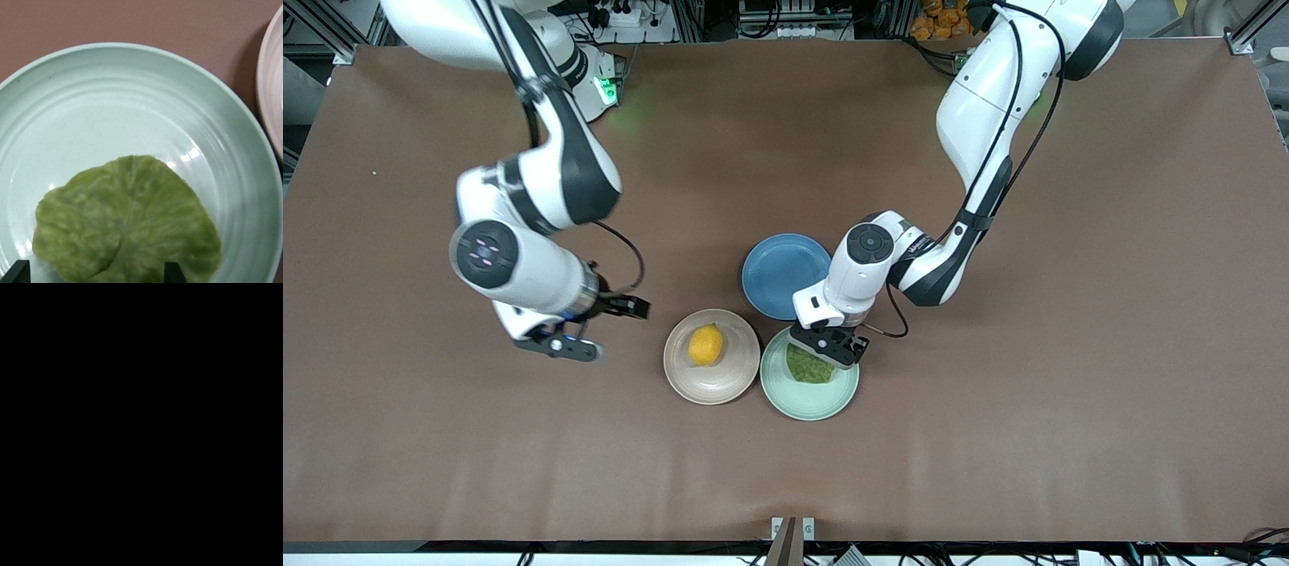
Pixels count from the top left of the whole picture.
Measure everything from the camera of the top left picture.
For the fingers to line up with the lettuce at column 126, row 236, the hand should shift 18 mm right.
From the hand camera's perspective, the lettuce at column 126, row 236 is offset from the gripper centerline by 23 mm up.
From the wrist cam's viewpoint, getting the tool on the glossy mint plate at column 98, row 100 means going up.
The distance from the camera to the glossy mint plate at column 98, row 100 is 194 mm.
